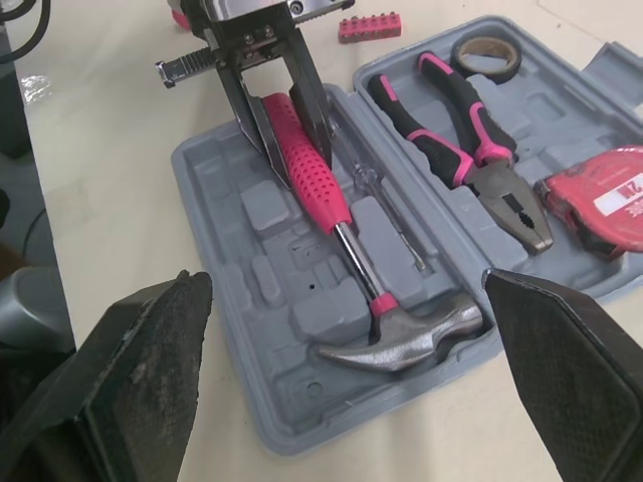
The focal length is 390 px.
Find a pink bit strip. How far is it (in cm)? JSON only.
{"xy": [372, 26], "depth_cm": 30.2}
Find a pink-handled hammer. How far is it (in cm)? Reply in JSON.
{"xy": [342, 216], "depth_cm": 20.4}
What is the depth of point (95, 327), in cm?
6.5
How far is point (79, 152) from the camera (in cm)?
29.9
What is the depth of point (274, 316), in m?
0.19
